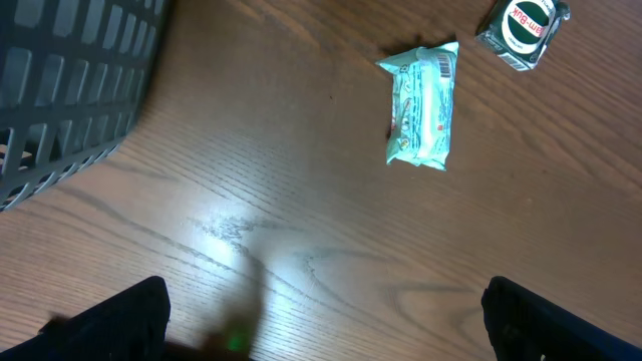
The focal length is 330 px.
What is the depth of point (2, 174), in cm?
14.9
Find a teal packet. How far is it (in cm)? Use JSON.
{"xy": [422, 68], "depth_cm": 29.9}
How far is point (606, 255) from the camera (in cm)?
40.1
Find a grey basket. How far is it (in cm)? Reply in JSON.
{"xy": [78, 44], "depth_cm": 16.9}
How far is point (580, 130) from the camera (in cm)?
36.2
